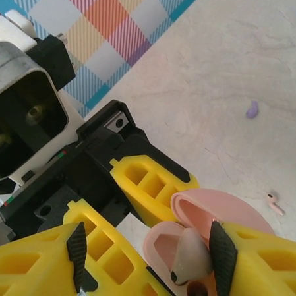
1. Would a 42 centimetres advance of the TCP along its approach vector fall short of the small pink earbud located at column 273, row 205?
No
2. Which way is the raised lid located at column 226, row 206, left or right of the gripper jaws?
Right
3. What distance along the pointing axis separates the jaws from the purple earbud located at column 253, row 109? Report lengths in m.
0.340 metres
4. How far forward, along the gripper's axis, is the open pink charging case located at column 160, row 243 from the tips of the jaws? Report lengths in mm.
6 millimetres
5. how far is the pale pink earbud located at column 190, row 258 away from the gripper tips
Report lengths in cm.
1.6 centimetres
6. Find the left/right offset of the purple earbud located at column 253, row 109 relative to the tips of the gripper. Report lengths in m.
0.179 metres to the right
